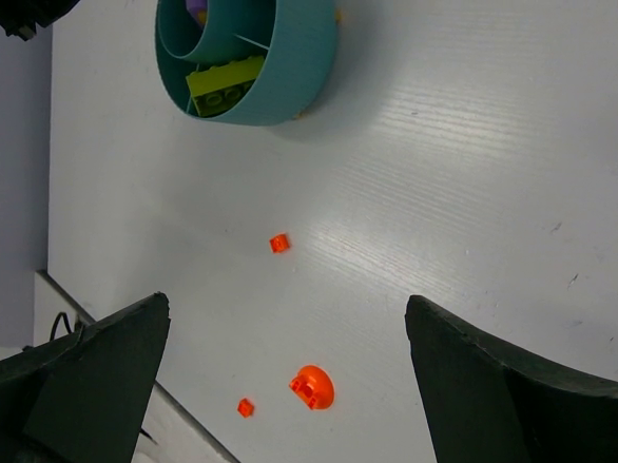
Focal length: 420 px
### If I exchange the positions of the orange lego near x=314, y=387 and the small green lego near x=218, y=89, which way does the small green lego near x=218, y=89 travel in this photo, right or left?
Right

### If a robot used the small green lego near x=218, y=89's position as its estimate of where the orange lego near x=314, y=387 is, which way would that estimate be off in the image, left or right?
Left

